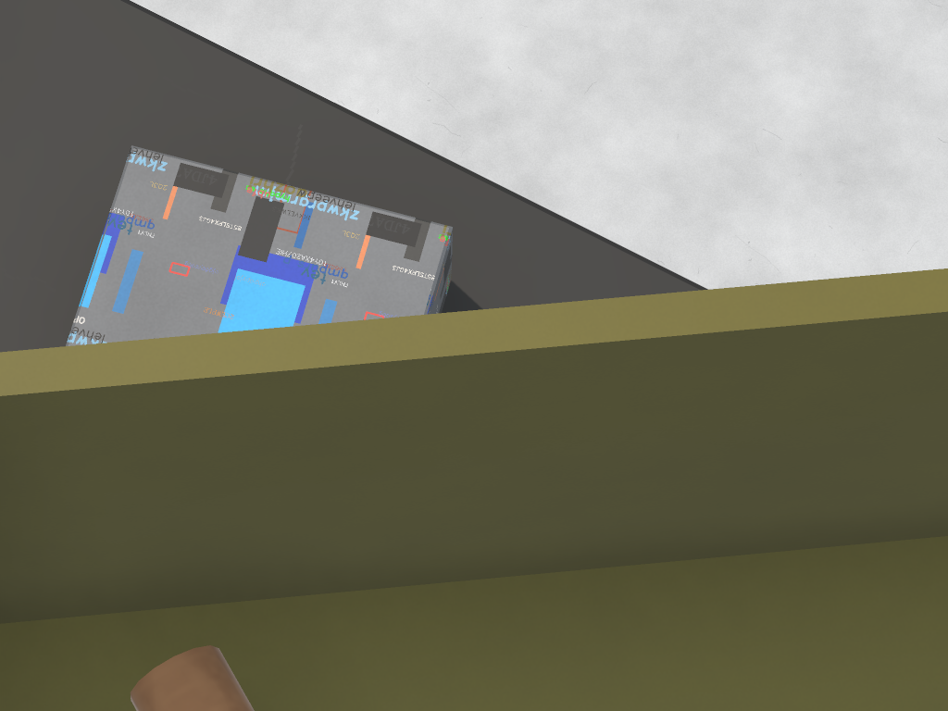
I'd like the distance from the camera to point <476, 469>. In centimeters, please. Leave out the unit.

79.5

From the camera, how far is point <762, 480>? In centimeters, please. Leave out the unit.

82.5

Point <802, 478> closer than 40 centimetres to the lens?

no

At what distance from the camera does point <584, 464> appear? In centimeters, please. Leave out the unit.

79.9

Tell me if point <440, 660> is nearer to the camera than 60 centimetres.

no

